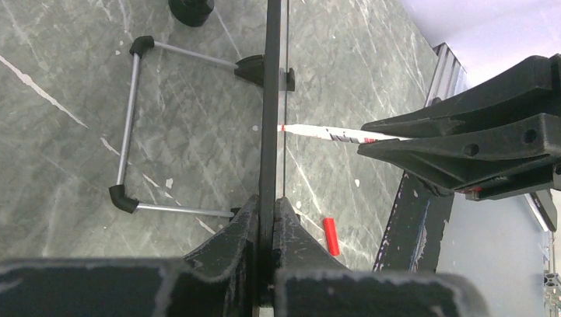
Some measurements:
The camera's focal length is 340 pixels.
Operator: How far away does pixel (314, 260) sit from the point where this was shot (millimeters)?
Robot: Close to 78mm.
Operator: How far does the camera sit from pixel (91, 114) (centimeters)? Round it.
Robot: It's 26cm away.
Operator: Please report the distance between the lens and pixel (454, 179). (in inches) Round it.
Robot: Pixel (454, 179) sits about 10in away.
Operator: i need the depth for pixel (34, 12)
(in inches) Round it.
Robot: Maybe 10in.
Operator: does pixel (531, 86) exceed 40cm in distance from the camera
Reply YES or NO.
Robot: NO
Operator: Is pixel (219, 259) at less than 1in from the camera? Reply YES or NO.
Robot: NO
